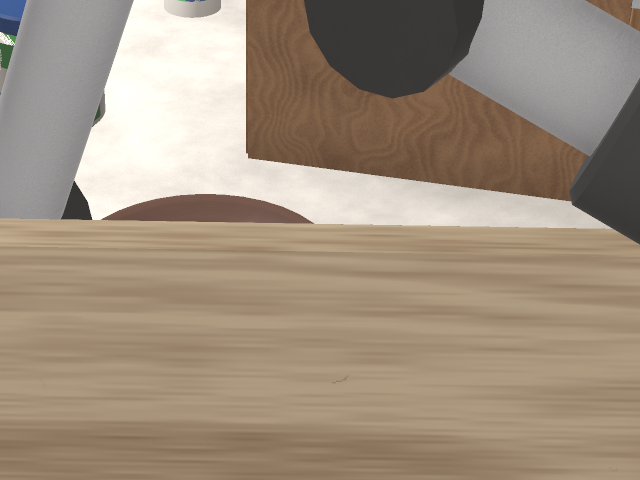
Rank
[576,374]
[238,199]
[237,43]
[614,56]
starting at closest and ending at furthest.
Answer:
[614,56] < [576,374] < [238,199] < [237,43]

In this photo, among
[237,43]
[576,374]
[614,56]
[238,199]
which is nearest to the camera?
[614,56]

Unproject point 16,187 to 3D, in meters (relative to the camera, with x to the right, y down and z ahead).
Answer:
(-0.129, -0.022, 0.686)

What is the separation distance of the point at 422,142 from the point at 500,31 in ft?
2.211

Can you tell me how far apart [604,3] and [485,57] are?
2.006 feet

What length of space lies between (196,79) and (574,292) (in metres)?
0.744

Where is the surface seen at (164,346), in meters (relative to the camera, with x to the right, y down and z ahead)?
(-0.059, 0.040, 0.608)

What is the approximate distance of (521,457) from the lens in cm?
63.6

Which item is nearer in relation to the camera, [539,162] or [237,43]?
[539,162]

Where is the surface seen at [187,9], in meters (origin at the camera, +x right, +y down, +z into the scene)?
(-0.115, -0.201, 1.402)

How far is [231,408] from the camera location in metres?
0.623

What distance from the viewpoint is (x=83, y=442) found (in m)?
0.631

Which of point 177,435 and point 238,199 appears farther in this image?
point 238,199

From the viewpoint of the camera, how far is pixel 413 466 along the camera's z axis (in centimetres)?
63.8

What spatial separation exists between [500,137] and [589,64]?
0.662 m

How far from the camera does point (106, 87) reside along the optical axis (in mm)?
1283

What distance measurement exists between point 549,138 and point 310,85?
0.566ft

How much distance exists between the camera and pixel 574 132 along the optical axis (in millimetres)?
479

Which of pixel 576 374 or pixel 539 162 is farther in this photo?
pixel 539 162

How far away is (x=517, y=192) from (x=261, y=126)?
0.626 ft

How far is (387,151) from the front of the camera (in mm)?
1156

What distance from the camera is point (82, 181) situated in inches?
45.28

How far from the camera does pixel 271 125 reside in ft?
3.830
